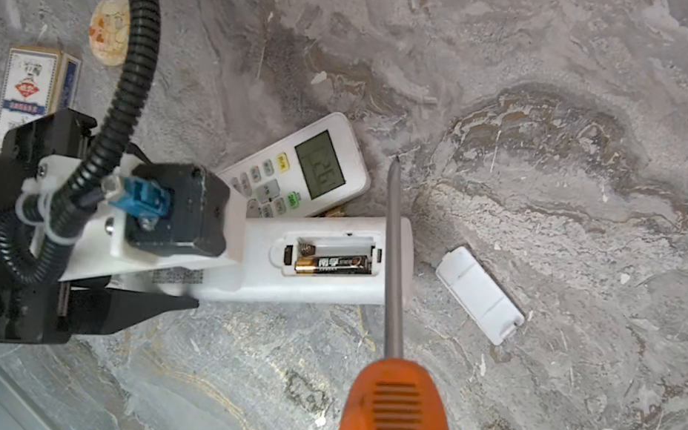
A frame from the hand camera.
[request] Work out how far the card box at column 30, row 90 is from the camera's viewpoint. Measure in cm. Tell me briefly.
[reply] Along the camera's viewing axis, the card box at column 30, row 90 is 43.9 cm out.
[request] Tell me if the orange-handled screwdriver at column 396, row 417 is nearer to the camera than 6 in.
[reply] Yes.
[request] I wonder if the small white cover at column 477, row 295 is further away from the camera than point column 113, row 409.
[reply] No.
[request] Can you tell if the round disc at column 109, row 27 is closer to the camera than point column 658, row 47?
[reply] No.
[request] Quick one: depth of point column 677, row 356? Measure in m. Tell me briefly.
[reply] In this image, the depth of point column 677, row 356 is roughly 0.264 m.
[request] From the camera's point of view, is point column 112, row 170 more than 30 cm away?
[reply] No.
